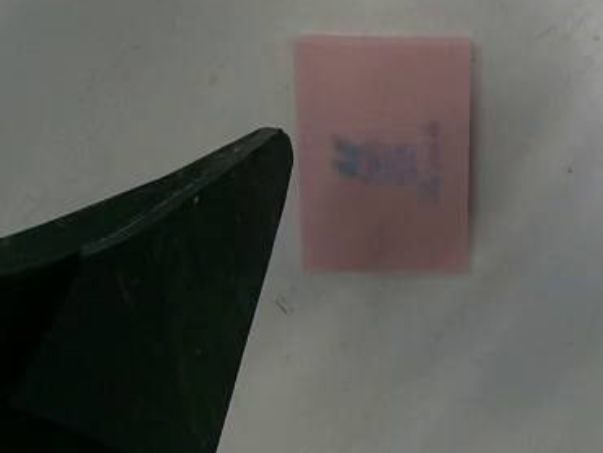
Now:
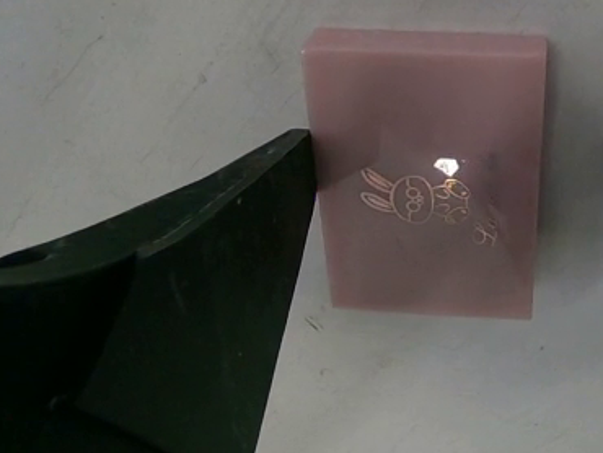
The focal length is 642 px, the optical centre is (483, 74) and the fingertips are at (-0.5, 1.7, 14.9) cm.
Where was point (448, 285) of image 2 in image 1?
[401, 243]
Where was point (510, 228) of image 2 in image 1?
[448, 187]
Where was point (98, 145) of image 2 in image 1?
[117, 140]
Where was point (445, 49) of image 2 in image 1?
[400, 45]
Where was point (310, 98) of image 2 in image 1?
[297, 90]
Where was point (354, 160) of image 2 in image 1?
[329, 137]
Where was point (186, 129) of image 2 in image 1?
[194, 122]
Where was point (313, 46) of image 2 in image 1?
[302, 49]
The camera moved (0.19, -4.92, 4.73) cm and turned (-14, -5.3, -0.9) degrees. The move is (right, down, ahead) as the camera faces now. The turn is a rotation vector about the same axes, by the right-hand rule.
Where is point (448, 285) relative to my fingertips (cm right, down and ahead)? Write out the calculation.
In image 1: (401, 243)
Lens distortion: small
Without the rotation = (401, 243) rotated by (14, 5.3, 0.9) degrees = (461, 81)
Parallax in y = 81 − 285 = -204 px
Pixels from centre = 81 − 74 = 7 px
Depth = (focal length × move down − pixels from centre × move ahead) ÷ parallax = (642 × (-4.92) − 7 × 4.73) ÷ (-204) = (-3158.64 − 33.11) ÷ (-204) = -3191.75 ÷ (-204) = 15.6 cm
Right of the camera = (x − centre x) × depth ÷ focal length = (448 − 483) × 15.6 ÷ 642 = -0.9 cm
Down from the camera = (y − centre y) × depth ÷ focal length = (285 − 74) × 15.6 ÷ 642 = 5.1 cm
Offset = (right, down, depth) − fingertips = (-0.9, 5.1, 15.6) − (-0.5, 1.7, 14.9) = (-0.4, 3.4, 0.7) cm
Between the fingers? no
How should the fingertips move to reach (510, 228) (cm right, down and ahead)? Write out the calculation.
In image 1: (448, 187)
Lens distortion: small
Without the rotation = (448, 187) rotated by (14, 5.3, 0.9) degrees = (507, 29)
Parallax in y = 29 − 228 = -199 px
Pixels from centre = 29 − 74 = -45 px
Depth = (focal length × move down − pixels from centre × move ahead) ÷ parallax = (642 × (-4.92) − (-45) × 4.73) ÷ (-199) = (-3158.64 − (-212.85)) ÷ (-199) = -2945.79 ÷ (-199) = 14.8 cm
Right of the camera = (x − centre x) × depth ÷ focal length = (510 − 483) × 14.8 ÷ 642 = 0.6 cm
Down from the camera = (y − centre y) × depth ÷ focal length = (228 − 74) × 14.8 ÷ 642 = 3.6 cm
Offset = (right, down, depth) − fingertips = (0.6, 3.6, 14.8) − (-0.5, 1.7, 14.9) = (1.1, 1.9, -0.1) cm
Between the fingers? maybe
